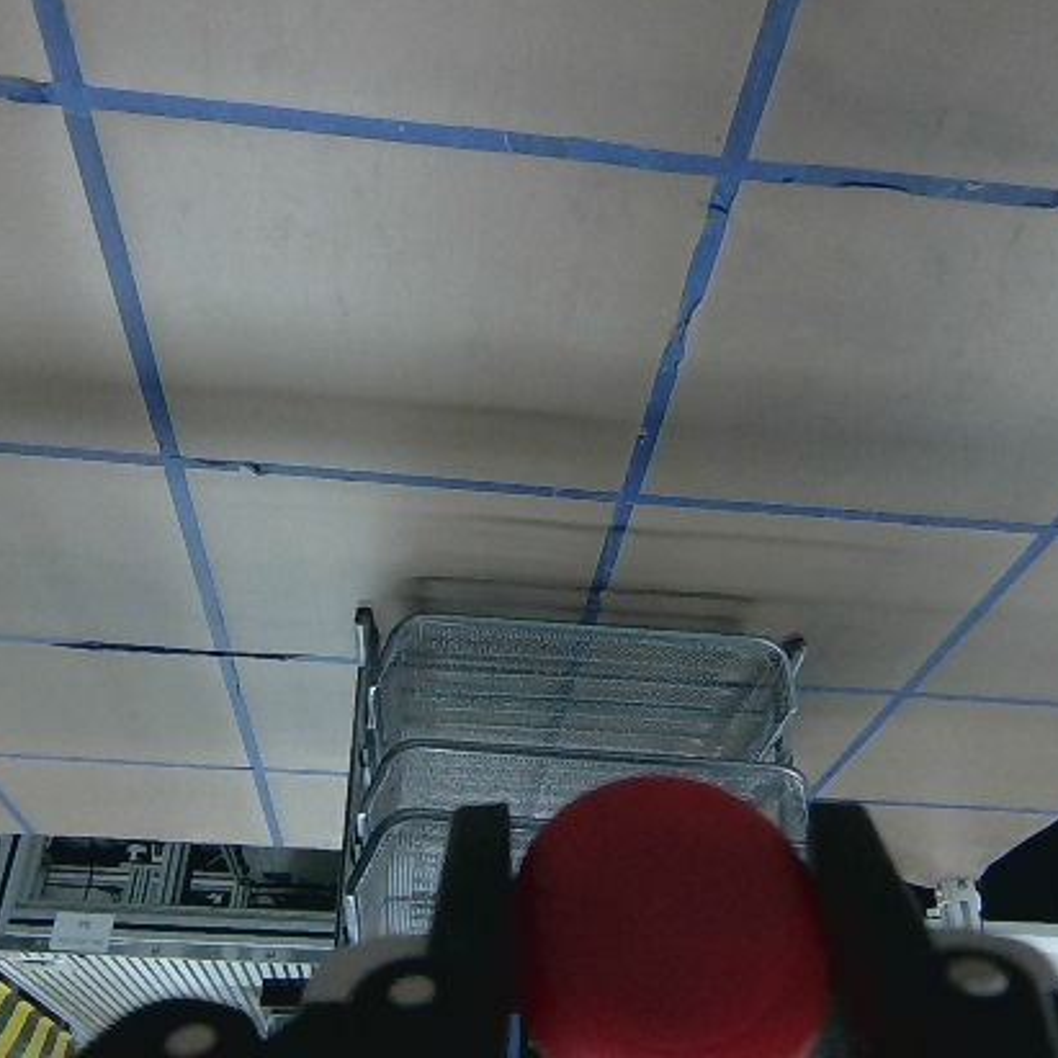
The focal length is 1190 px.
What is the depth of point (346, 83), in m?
0.42
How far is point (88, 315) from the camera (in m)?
0.52
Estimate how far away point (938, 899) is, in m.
1.27
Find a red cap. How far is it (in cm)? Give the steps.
Location: (668, 915)
Endpoints: (518, 917), (817, 917)
Size in pixels = 817 - 518 = 299 px
True size ≈ 3.3 cm
Distance = focal length * true size / size in pixels = 1190 * 3.3 / 299 = 13.1 cm
